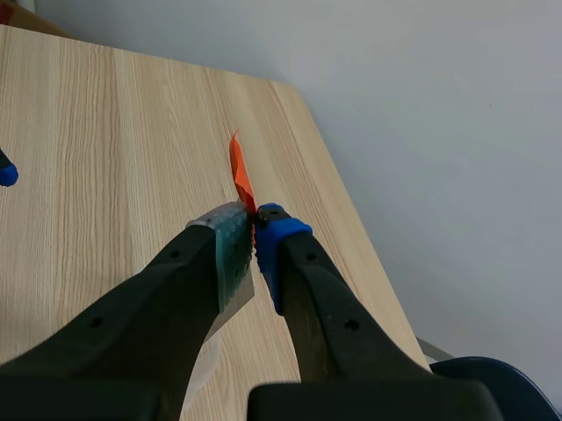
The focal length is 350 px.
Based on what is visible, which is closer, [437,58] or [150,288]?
[150,288]

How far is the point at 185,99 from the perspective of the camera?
61.3 cm

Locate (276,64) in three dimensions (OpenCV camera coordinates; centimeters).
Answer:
(-2.3, -32.3, 76.8)

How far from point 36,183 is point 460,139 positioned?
0.789 m

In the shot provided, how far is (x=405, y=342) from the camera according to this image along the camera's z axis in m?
0.520

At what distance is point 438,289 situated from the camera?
3.672 ft

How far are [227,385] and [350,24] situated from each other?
26.03 inches

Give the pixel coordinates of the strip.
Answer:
[241, 175]

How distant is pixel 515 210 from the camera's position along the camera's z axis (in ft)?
2.762

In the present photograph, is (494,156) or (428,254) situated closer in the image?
(494,156)

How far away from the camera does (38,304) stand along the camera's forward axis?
346 millimetres

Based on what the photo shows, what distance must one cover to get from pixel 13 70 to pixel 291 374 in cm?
56.9

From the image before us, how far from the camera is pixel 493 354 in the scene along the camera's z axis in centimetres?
127.1

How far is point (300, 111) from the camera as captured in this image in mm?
752

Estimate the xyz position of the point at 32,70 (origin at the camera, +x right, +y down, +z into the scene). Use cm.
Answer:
(-37.5, -20.4, 50.2)

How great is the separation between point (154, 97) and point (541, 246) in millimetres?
987

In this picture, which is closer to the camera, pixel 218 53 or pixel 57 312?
pixel 57 312

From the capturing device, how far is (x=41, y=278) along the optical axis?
14.22 inches
